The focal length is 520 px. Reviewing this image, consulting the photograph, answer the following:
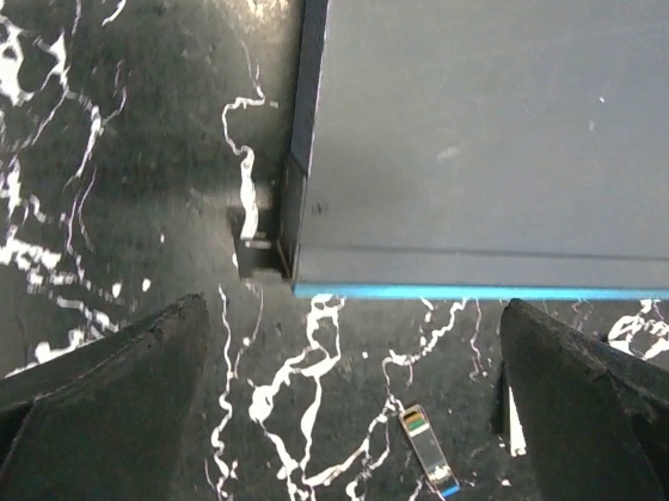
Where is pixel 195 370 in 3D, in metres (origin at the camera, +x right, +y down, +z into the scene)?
(-0.036, 0.032, 0.138)

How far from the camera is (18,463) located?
68 mm

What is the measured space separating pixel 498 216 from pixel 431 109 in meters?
0.053

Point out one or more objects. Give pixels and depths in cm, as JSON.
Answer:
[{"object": "mounting ear", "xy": [263, 260], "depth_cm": 23.5}]

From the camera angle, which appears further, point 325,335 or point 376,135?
point 325,335

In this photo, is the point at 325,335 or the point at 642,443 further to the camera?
the point at 325,335

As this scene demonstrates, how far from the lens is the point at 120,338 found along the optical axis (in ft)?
0.350

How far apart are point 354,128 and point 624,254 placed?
14.0 centimetres

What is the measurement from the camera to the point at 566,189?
20.5 cm

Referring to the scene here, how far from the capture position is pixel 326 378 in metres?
0.268

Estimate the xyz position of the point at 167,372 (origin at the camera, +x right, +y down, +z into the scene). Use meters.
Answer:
(-0.037, 0.027, 0.118)

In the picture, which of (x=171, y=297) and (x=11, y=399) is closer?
(x=11, y=399)

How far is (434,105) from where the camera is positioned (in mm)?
179

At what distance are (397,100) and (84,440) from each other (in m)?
0.137

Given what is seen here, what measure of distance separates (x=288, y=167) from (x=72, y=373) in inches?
5.25

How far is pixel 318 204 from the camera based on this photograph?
0.184m

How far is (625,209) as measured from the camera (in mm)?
216

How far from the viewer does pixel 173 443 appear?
0.404 feet
